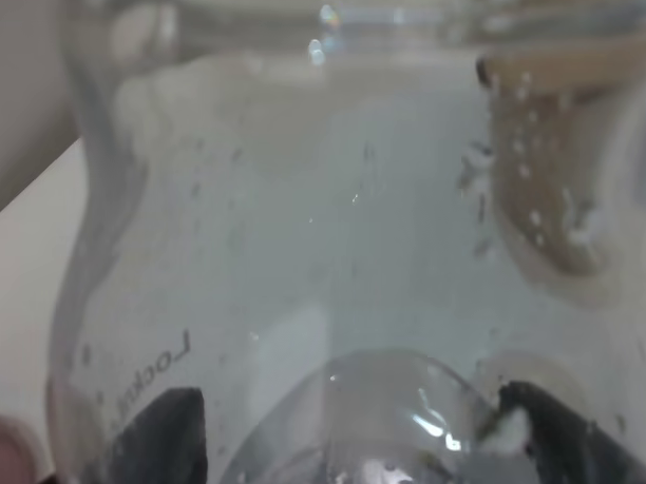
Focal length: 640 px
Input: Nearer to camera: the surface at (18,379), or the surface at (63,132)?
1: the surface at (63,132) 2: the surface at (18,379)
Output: 2
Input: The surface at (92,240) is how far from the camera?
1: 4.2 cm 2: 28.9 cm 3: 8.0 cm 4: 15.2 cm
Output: 2
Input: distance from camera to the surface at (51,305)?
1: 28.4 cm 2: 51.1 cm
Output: 1
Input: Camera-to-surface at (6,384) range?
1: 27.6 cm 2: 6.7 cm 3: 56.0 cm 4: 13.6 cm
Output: 1
